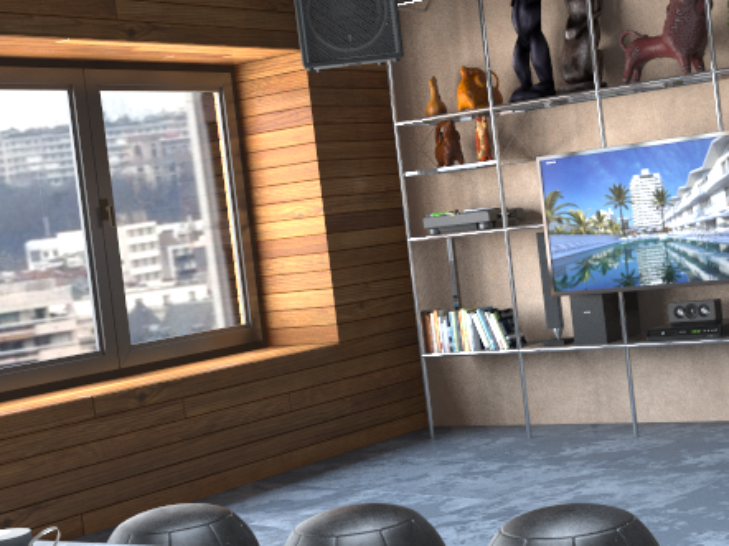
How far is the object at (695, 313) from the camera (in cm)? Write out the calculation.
Opposite edges: (669, 316), (722, 312)
Actual size ≈ 23.6 cm
Size in pixels = √((722 − 669)² + (316 − 312)²) = 53 px
Focal length ≈ 1460 px
Depth = focal length × actual size ÷ size in pixels = 1460 × 23.6 ÷ 53 = 650.1 cm
